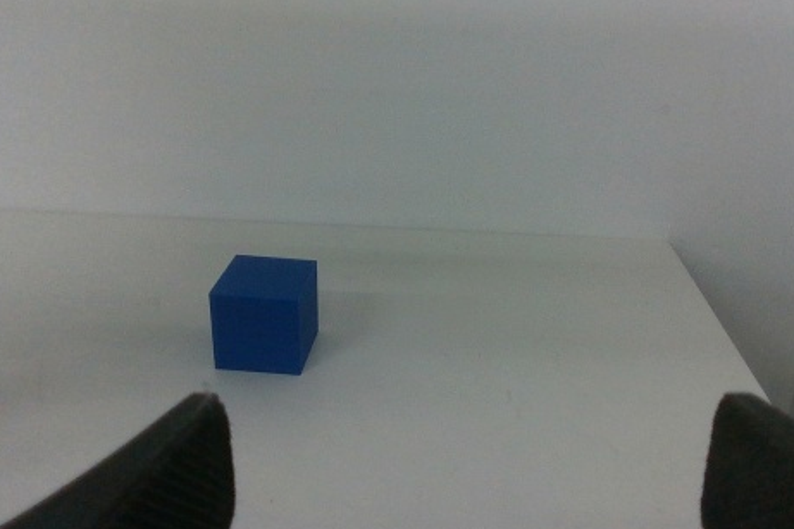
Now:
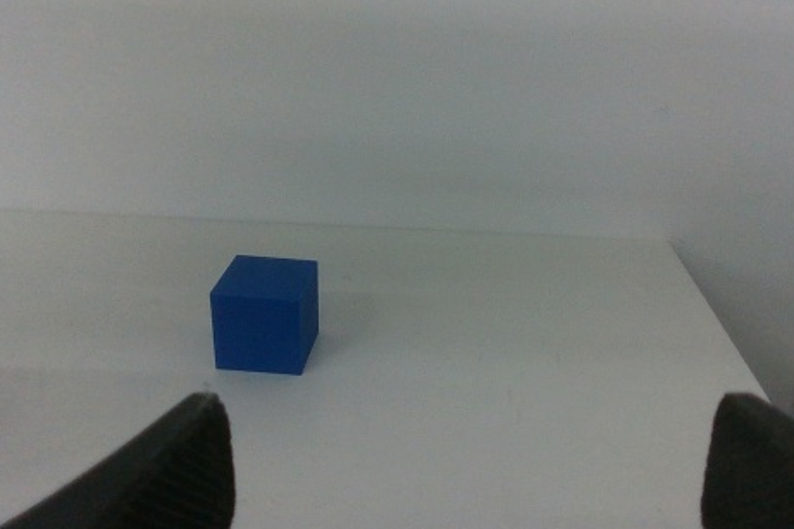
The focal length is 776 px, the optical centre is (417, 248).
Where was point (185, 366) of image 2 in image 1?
[184, 366]
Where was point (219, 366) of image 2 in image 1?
[219, 366]
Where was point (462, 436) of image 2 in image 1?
[461, 436]
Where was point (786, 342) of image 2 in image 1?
[786, 341]
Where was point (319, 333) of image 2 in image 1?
[318, 333]
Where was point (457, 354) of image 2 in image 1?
[456, 353]
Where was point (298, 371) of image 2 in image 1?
[298, 371]
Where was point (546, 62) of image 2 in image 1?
[546, 62]
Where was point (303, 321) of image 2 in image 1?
[303, 321]
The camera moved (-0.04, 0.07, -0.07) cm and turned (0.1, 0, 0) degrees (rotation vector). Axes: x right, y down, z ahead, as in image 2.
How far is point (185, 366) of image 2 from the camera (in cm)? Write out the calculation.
Same point in image 1: (184, 366)
Lens distortion: small
Corrected for the turn = (184, 366) rotated by (-0.1, 0, 0) degrees = (184, 367)
Parallax in x = 184 - 185 = -1 px, too small to triangulate
Depth ≈ 45.7 cm
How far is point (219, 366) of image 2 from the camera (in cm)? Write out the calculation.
Same point in image 1: (219, 366)
Lens distortion: small
Corrected for the turn = (219, 366) rotated by (-0.1, 0, 0) degrees = (219, 367)
Parallax in y = 367 - 366 = 1 px, too small to triangulate
Depth ≈ 45.3 cm
